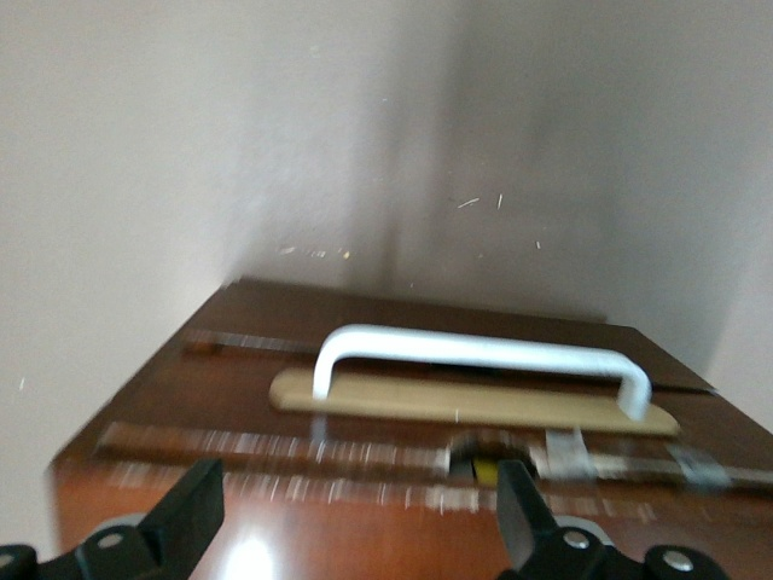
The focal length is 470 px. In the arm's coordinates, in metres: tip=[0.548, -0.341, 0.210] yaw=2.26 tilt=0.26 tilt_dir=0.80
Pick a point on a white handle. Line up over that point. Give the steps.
White handle: at (366, 341)
Going straight down, the gripper lands at: (363, 389)
Error right in the image: about 0.002 m
Error up in the image: about 0.023 m
Image right, in the arm's axes = (cos(yaw), sin(yaw)) = (cos(2.26), sin(2.26)) = (-0.636, 0.772)
Image up, in the arm's axes = (-sin(yaw), cos(yaw)) = (-0.772, -0.636)
Move = error right * image right + error up * image up = 0.002 * (-0.636, 0.772) + 0.023 * (-0.772, -0.636) = (-0.019, -0.013) m
Target = tip + move = (0.548, -0.341) + (-0.019, -0.013) = (0.529, -0.354) m
Distance to move = sqrt((-0.019)^2 + (-0.013)^2) = 0.023 m
Already lined up (within 0.02 m)? 0.023 >= 0.02, so no
